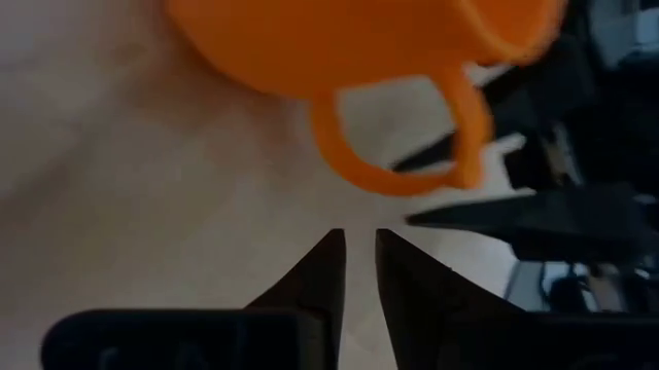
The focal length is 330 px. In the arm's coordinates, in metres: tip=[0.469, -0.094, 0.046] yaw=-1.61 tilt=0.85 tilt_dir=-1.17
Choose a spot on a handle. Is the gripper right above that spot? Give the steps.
Handle: at (401, 180)
Where the gripper would land: (276, 231)
Gap right in the image ~ 0.012 m
Gap up in the image ~ 0.022 m
Image right, in the arm's axes = (cos(yaw), sin(yaw)) = (cos(-1.61), sin(-1.61)) = (-0.039, -0.999)
Image up, in the arm's axes = (-sin(yaw), cos(yaw)) = (0.999, -0.039)
Move = gap right * image right + gap up * image up = 0.012 * (-0.039, -0.999) + 0.022 * (0.999, -0.039) = (0.022, -0.013) m
New position = tip + move = (0.469, -0.094) + (0.022, -0.013) = (0.491, -0.107) m
Distance to move = sqrt(0.022**2 + (-0.013)**2) = 0.026 m
Lined up (within 0.02 m)? 0.026 >= 0.02, so no
